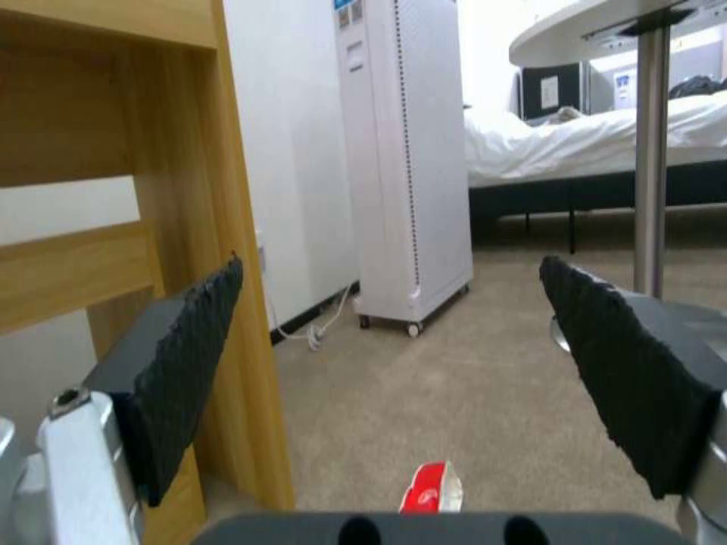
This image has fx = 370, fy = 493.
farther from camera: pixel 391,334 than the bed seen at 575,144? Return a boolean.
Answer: False
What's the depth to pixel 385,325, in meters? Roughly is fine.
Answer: Around 1.43 meters.
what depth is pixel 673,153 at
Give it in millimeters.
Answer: About 1618 millimeters from the camera.
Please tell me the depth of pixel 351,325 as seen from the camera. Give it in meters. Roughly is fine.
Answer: The depth is 1.50 meters.
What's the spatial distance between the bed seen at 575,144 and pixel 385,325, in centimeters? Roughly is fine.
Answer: Estimated: 120 centimeters.
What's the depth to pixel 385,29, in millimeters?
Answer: I'd estimate 1118 millimeters.
